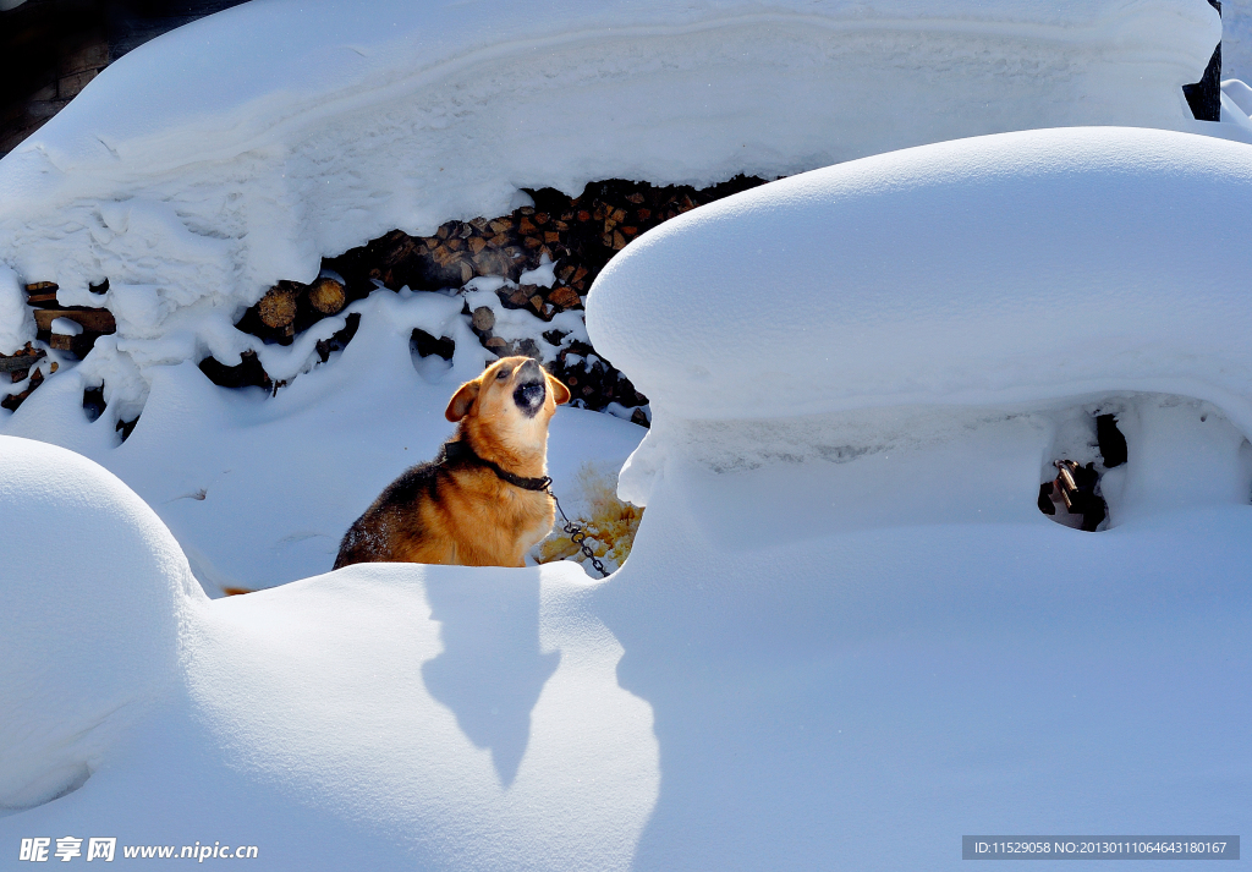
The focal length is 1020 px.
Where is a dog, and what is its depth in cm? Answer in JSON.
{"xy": [472, 480], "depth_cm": 276.0}
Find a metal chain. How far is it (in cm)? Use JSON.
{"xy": [576, 533], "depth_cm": 314.0}
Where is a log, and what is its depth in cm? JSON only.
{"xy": [80, 317], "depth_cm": 339.9}
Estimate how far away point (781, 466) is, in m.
1.71
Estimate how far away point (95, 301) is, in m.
3.36
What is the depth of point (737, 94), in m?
3.31
